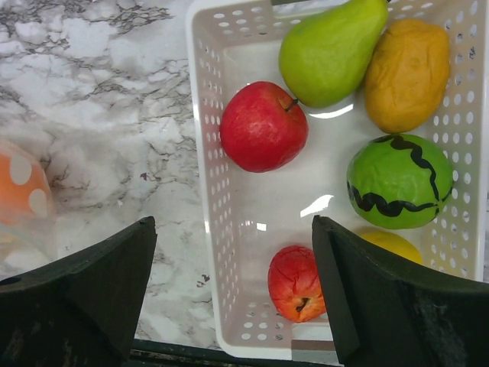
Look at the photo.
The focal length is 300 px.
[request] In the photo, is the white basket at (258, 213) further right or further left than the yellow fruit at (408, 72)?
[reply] left
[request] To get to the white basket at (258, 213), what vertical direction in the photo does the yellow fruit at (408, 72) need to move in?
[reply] down
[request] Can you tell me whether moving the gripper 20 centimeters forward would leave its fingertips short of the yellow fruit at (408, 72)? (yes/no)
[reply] no
